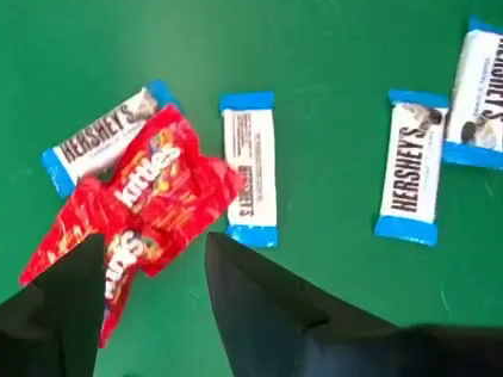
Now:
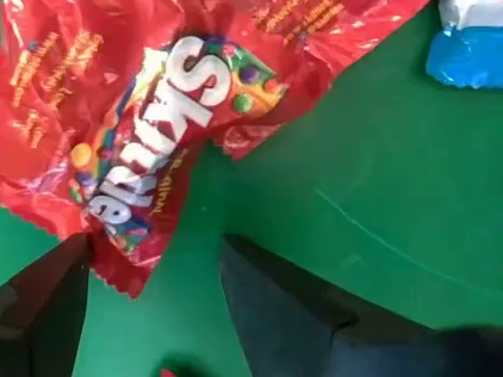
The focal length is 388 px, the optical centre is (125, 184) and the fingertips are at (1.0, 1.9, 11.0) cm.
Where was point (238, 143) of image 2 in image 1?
[150, 270]
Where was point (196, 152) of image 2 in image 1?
[132, 275]
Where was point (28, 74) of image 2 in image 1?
[66, 241]
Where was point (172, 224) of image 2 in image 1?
[123, 305]
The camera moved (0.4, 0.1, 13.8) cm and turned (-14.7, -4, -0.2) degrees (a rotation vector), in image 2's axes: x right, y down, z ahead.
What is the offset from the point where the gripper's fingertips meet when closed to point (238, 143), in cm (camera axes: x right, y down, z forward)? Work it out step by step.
Match in image 1: (150, 270)
Lens distortion: small
Without the rotation = (150, 270) rotated by (14.7, 4, 0.2) degrees = (176, 169)
Parallax in x = 176 - 238 = -62 px
Pixels from centre = 176 - 125 = 51 px
Depth = (focal length * move right - pixels from centre * move ahead) / parallax = (388 * 0.4 - 51 * 13.8) / (-62) = (155.2 - 703.8) / (-62) = -548.6 / (-62) = 8.8 cm
Right of the camera = (x - centre x) * depth / focal length = (238 - 125) * 8.8 / 388 = 2.6 cm
Down from the camera = (y - centre y) * depth / focal length = (143 - 184) * 8.8 / 388 = -0.9 cm
Offset = (right, down, depth) - fingertips = (2.6, -0.9, 8.8) - (1.0, 1.9, 11.0) = (1.6, -2.8, -2.2) cm
Between the fingers? no
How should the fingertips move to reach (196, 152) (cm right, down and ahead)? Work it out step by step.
Match in image 1: (132, 275)
Lens distortion: small
Without the rotation = (132, 275) rotated by (14.7, 4, 0.2) degrees = (159, 174)
Parallax in x = 159 - 196 = -37 px
Pixels from centre = 159 - 125 = 34 px
Depth = (focal length * move right - pixels from centre * move ahead) / parallax = (388 * 0.4 - 34 * 13.8) / (-37) = (155.2 - 469.2) / (-37) = -314 / (-37) = 8.5 cm
Right of the camera = (x - centre x) * depth / focal length = (196 - 125) * 8.5 / 388 = 1.6 cm
Down from the camera = (y - centre y) * depth / focal length = (152 - 184) * 8.5 / 388 = -0.7 cm
Offset = (right, down, depth) - fingertips = (1.6, -0.7, 8.5) - (1.0, 1.9, 11.0) = (0.6, -2.6, -2.5) cm
Between the fingers? no
